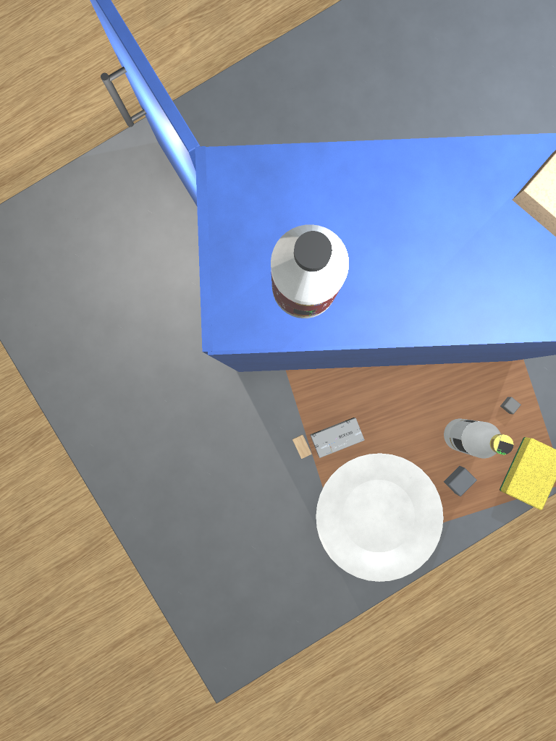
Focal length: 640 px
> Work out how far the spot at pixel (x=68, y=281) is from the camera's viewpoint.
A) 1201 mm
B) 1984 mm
A)
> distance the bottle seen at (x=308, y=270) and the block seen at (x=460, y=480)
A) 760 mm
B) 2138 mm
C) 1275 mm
A)
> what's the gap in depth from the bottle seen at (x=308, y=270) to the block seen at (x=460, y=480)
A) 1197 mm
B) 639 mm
B)
